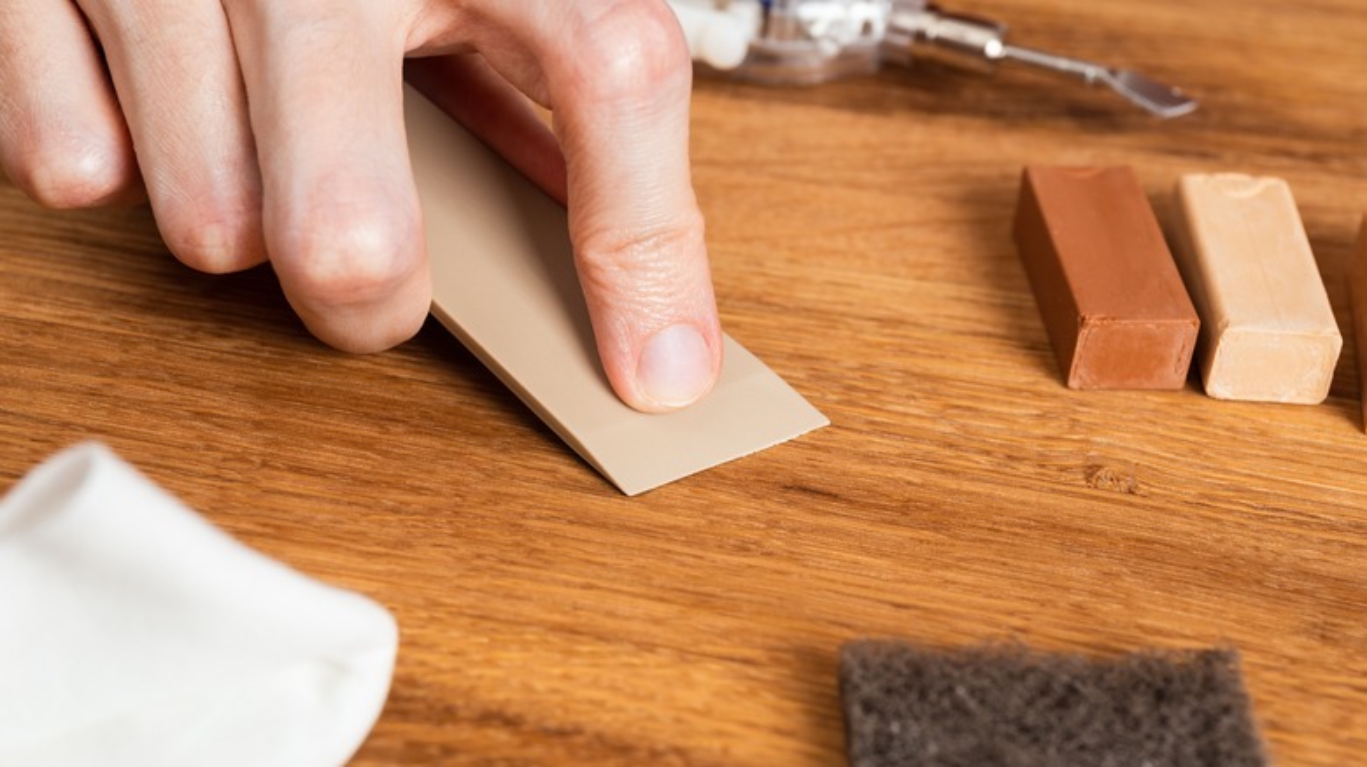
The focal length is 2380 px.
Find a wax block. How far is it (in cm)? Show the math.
Pixel: (1255, 291)
Edge pixels: (1218, 174), (1290, 401)
Size in the image = sqrt((1290 - 1218)**2 + (401 - 174)**2) = 238 px
Actual size ~ 3.0 cm
Depth = focal length * actual size / size in the image = 2380 * 3.0 / 238 = 30.0 cm
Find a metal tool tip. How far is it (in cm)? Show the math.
Pixel: (1150, 93)
Edge pixels: (1106, 76), (1194, 111)
Size in the image = sqrt((1194 - 1106)**2 + (111 - 76)**2) = 95 px
Actual size ~ 1.5 cm
Depth = focal length * actual size / size in the image = 2380 * 1.5 / 95 = 37.6 cm
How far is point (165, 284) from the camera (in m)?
0.306
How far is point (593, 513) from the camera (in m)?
0.275
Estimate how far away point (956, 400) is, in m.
0.299
